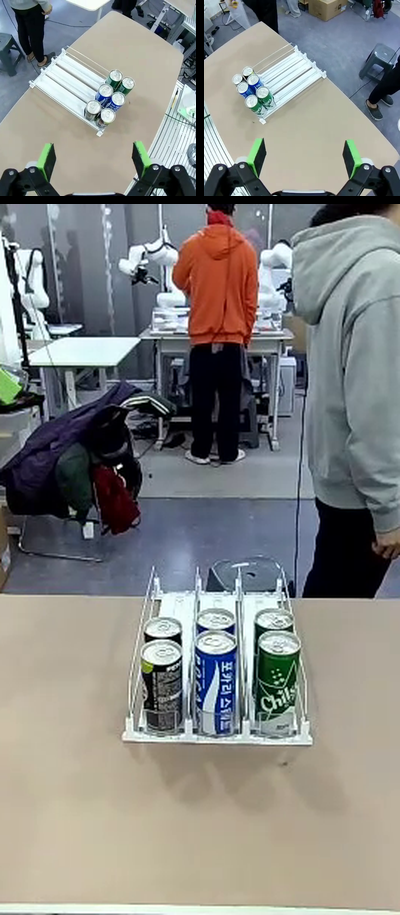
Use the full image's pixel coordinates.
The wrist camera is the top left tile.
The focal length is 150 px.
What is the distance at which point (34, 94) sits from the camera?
606mm

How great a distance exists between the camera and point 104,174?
0.536 m

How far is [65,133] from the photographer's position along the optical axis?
0.570 m

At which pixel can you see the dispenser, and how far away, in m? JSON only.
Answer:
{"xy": [67, 78], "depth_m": 0.653}

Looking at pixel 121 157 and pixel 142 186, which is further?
pixel 121 157

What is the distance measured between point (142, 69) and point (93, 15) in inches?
74.16

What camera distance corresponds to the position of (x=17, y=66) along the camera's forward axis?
1595 millimetres

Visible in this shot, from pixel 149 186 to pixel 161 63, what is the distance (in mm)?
840

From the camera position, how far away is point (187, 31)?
6.206 ft

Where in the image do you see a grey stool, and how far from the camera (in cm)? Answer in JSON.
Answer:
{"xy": [1, 46], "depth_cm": 118.0}

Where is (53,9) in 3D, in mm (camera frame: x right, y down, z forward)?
(-735, -1469, 2067)

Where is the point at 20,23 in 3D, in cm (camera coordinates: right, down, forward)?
(-70.8, -68.6, 109.3)

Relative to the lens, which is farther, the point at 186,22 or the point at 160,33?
the point at 160,33

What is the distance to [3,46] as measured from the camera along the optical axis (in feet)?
3.890

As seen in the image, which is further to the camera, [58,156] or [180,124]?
[180,124]

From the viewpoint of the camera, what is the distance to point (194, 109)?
32.13 inches

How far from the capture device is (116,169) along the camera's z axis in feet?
1.804

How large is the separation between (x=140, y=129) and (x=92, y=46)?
485 millimetres

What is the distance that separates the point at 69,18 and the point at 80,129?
6.728 feet
